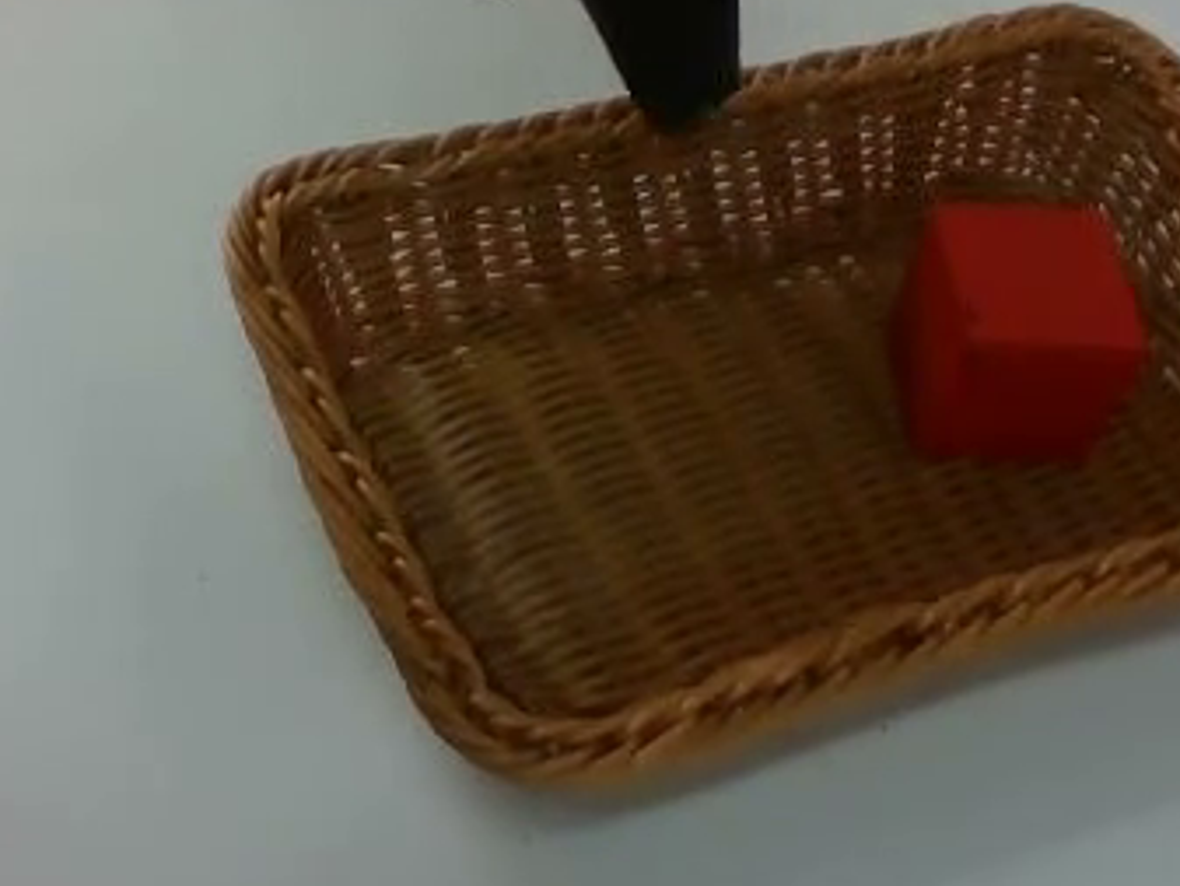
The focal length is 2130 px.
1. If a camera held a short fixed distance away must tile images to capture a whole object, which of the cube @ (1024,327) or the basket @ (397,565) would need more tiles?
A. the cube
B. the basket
B.
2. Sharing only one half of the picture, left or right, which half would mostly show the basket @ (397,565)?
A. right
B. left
B.
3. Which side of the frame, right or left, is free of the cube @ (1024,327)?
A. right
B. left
B.
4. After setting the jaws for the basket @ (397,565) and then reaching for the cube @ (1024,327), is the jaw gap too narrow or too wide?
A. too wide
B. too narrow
A.
